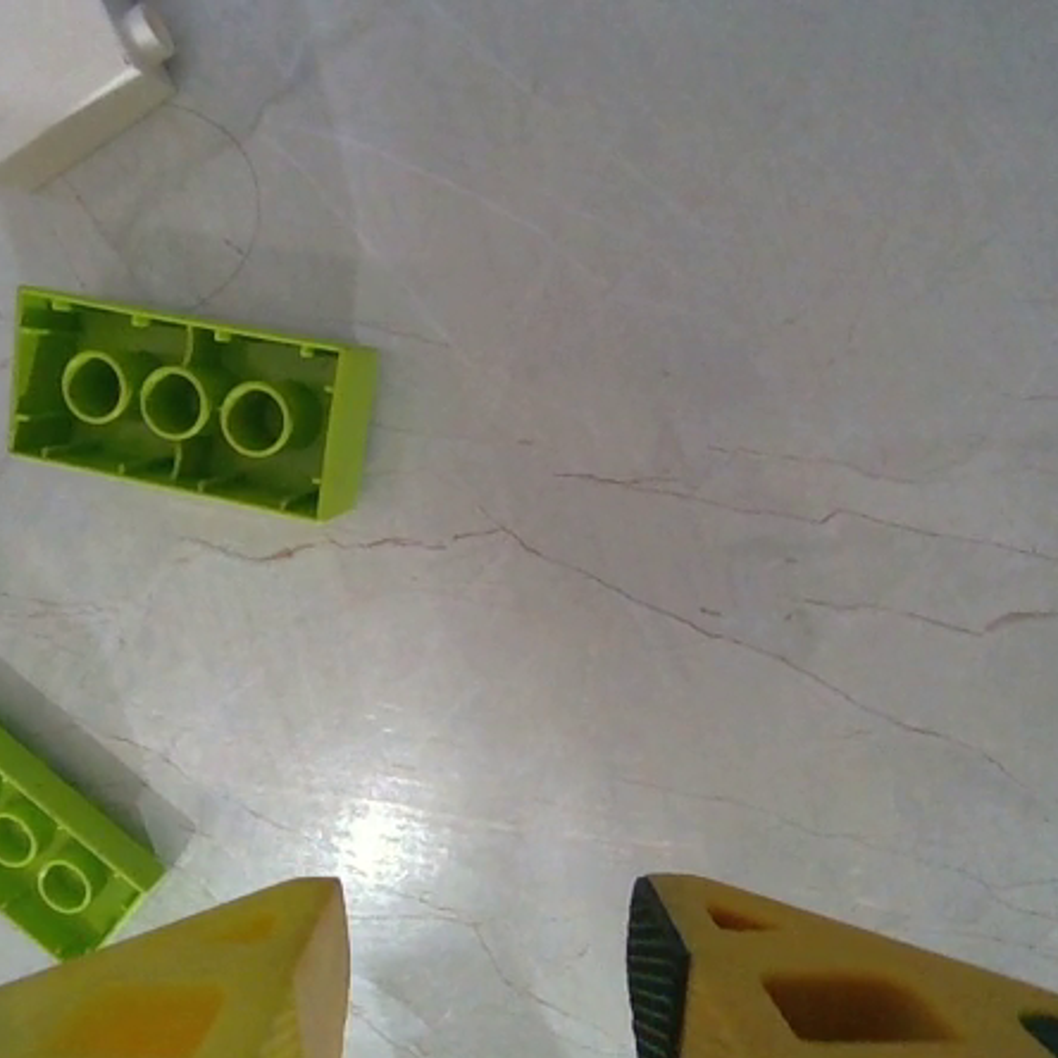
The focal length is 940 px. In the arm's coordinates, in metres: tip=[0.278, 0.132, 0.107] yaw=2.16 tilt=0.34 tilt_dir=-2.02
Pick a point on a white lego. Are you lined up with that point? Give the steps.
White lego: pixel (39, 82)
Where the gripper would land: (573, 674)
Offset right in the image ≈ -0.095 m
Offset up in the image ≈ 0.112 m
Image right, in the arm's axes = (cos(yaw), sin(yaw)) = (cos(2.16), sin(2.16)) = (-0.556, 0.831)
Image up, in the arm's axes = (-sin(yaw), cos(yaw)) = (-0.831, -0.556)
Move = offset right × image right + offset up × image up = -0.095 × (-0.556, 0.831) + 0.112 × (-0.831, -0.556) = (-0.040, -0.141) m
New position = tip + move = (0.278, 0.132) + (-0.040, -0.141) = (0.238, -0.009) m
Distance to move = √((-0.040)² + (-0.141)²) = 0.147 m
Lined up (within 0.02 m)? 0.147 ≥ 0.02, so no
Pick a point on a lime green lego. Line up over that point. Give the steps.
Lime green lego: pixel (234, 415)
Where the gripper would land: (573, 674)
Offset right in the image ≈ -0.059 m
Offset up in the image ≈ 0.052 m
Image right, in the arm's axes = (cos(yaw), sin(yaw)) = (cos(2.16), sin(2.16)) = (-0.556, 0.831)
Image up, in the arm's axes = (-sin(yaw), cos(yaw)) = (-0.831, -0.556)
Move = offset right × image right + offset up × image up = -0.059 × (-0.556, 0.831) + 0.052 × (-0.831, -0.556) = (-0.010, -0.078) m
New position = tip + move = (0.278, 0.132) + (-0.010, -0.078) = (0.268, 0.054) m
Distance to move = √((-0.010)² + (-0.078)²) = 0.079 m
Lined up to begin with (within 0.02 m)? 0.079 ≥ 0.02, so no
